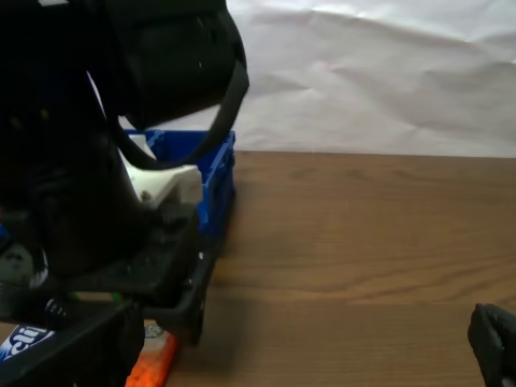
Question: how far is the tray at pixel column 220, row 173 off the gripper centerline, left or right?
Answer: Roughly 105 mm to the left for the tray at pixel column 220, row 173.

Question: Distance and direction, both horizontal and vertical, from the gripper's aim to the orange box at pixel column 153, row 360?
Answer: About 113 mm to the left and 147 mm down.

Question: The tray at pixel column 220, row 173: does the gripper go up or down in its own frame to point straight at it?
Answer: To aim directly at the tray at pixel column 220, row 173, the end effector must shift, in its own frame, down.

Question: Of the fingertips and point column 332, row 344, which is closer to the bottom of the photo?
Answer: Point column 332, row 344 is nearer the bottom of the photo than the fingertips.

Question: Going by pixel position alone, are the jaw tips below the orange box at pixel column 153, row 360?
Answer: No.

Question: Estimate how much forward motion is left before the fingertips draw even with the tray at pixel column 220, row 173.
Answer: 283 mm.

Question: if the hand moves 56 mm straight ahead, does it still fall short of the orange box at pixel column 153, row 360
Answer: Yes.

